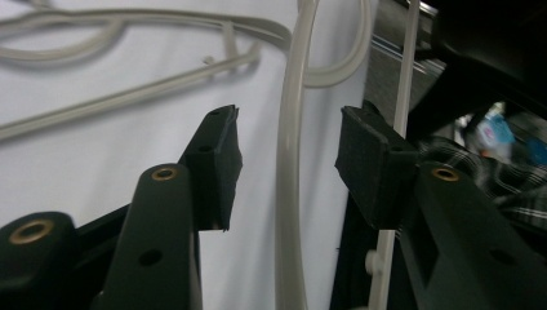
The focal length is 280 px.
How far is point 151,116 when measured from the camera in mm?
249

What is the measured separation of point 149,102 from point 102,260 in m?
0.209

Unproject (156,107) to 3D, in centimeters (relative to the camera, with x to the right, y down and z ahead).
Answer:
(-10.5, -4.2, 25.3)

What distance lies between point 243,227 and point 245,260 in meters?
0.027

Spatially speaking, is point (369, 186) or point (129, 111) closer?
point (369, 186)

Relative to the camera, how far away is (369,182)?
92mm

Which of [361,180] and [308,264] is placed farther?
[308,264]

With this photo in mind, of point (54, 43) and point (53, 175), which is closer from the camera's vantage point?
point (53, 175)

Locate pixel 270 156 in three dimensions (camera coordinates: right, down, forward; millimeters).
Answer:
(-2, 2, 272)

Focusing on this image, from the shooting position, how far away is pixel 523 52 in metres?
0.342

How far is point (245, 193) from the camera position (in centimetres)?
25.4

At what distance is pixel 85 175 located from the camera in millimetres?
219

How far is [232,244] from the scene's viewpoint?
236 mm

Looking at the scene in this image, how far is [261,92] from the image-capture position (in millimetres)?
292

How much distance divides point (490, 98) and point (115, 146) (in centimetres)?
46.6

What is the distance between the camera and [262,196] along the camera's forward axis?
25.8cm

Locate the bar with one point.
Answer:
(288,218)

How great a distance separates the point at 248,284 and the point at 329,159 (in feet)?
0.472
